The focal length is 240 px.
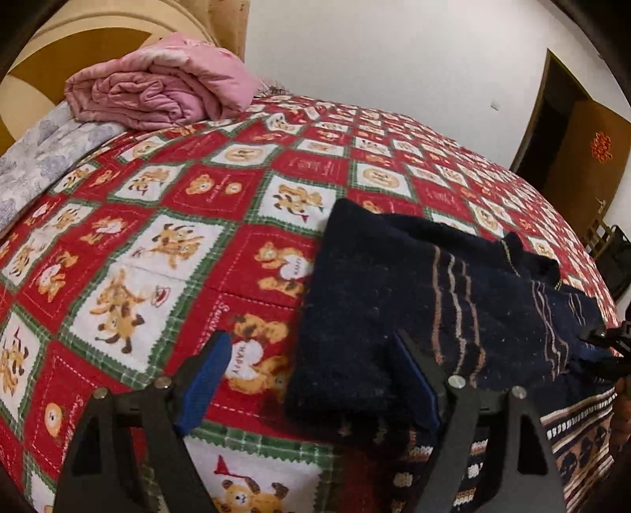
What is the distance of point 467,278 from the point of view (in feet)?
0.516

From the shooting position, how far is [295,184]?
24.7 centimetres

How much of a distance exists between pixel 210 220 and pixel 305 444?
18.0cm

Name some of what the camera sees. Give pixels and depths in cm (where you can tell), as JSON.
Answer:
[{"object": "grey-white pillow", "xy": [43, 166]}, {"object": "dark navy knitted sweater", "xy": [394, 284], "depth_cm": 14.7}, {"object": "folded pink blanket", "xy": [157, 91], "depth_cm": 31.9}, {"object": "brown door", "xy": [575, 157]}]

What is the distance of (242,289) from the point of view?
147 millimetres

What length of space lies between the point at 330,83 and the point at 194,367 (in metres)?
1.619

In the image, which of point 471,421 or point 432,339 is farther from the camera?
point 432,339

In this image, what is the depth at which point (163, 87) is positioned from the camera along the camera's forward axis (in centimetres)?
32.1

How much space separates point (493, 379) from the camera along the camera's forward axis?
10.2 cm

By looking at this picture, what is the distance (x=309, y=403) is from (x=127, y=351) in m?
0.101

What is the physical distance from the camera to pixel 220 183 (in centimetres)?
23.3

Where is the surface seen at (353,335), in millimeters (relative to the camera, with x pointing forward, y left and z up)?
(117, -23, -33)

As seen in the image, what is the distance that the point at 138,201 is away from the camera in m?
0.199

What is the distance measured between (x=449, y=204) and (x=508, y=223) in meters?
0.169

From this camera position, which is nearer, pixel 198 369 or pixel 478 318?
pixel 198 369

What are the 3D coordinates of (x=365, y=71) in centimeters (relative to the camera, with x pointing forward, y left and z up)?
(107.7, -35.2, 122.0)

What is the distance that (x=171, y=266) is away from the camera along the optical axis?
14.9 cm
